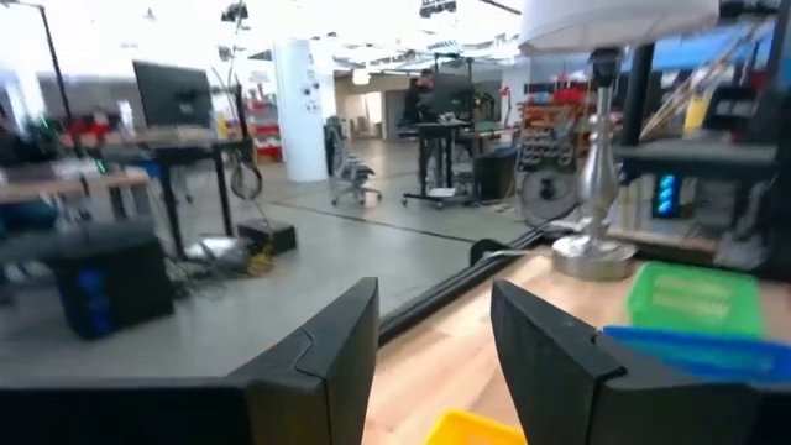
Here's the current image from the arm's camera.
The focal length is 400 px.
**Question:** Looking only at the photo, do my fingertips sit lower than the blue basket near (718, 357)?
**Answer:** no

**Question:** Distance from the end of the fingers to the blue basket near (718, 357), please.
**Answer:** 0.362 meters

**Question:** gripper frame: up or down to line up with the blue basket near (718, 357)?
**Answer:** down

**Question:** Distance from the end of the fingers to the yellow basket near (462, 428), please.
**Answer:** 0.219 meters

